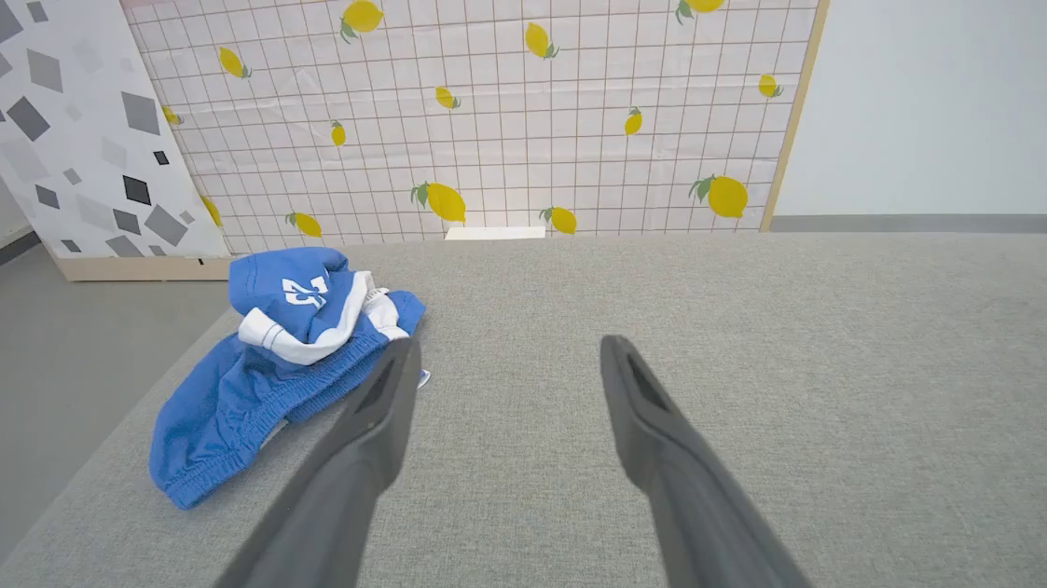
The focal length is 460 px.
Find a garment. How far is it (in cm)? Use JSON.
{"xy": [321, 322], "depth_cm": 29.7}
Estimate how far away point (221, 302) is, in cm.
111.2
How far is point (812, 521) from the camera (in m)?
0.22
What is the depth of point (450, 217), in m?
1.01
